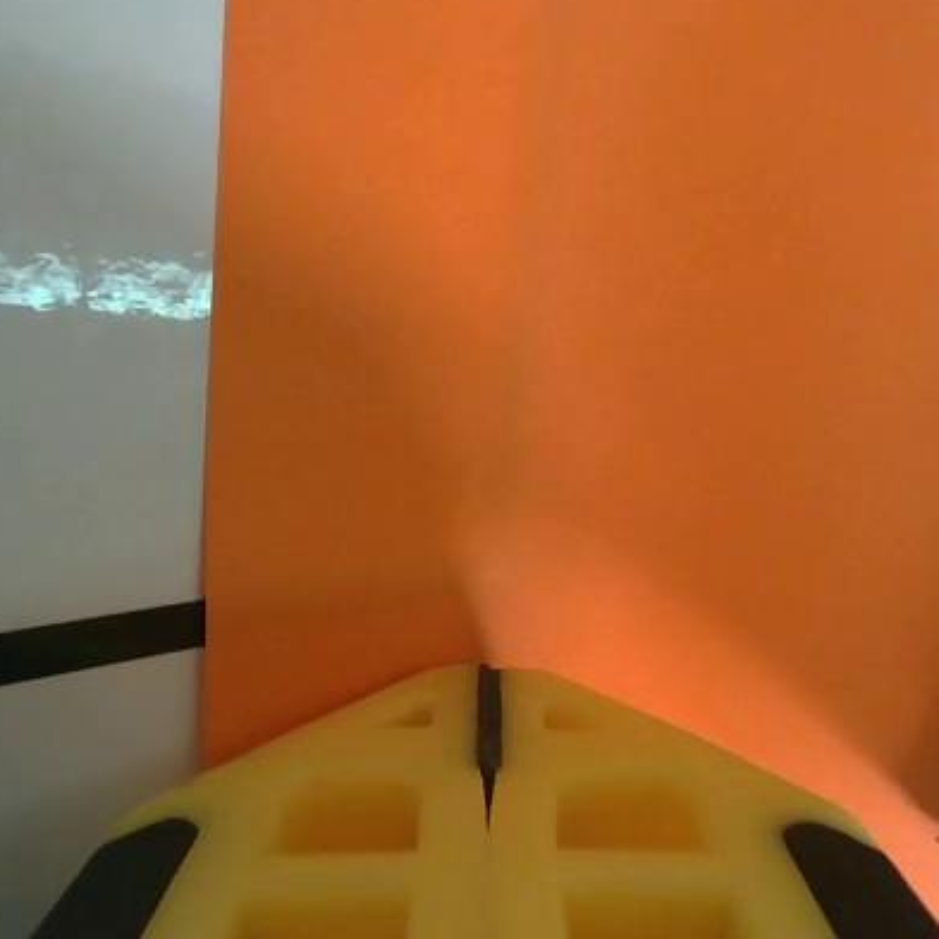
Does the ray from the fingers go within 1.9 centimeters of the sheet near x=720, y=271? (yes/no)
No

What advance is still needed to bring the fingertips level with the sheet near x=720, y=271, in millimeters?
I'd say 25 millimeters.

